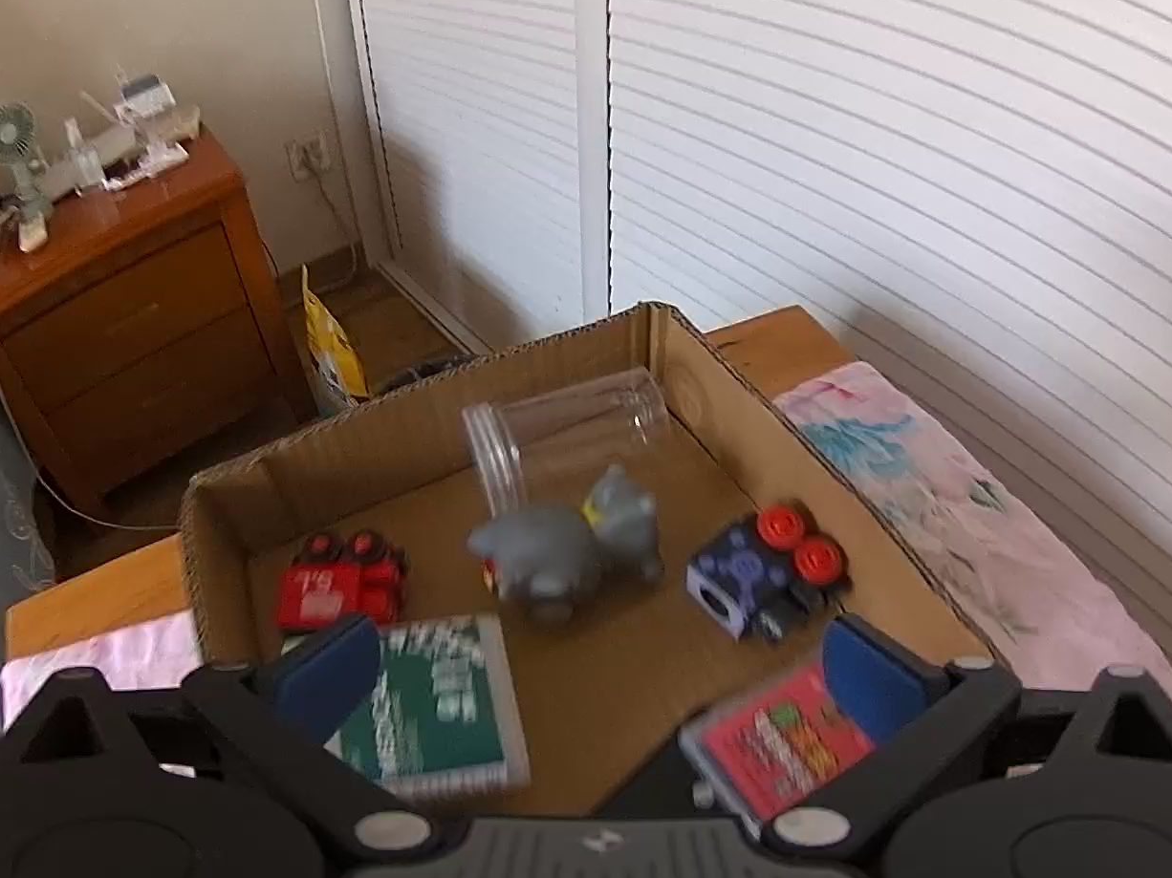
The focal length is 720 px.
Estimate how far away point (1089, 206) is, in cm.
34.3
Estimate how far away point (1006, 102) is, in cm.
35.4
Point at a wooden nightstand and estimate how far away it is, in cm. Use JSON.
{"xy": [134, 334], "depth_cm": 86.1}
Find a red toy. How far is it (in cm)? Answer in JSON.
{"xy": [331, 580], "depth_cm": 27.9}
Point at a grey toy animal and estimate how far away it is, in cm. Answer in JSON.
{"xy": [549, 559], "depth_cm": 27.4}
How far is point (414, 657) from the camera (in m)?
0.236
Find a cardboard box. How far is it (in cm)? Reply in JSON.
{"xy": [607, 684], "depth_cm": 27.7}
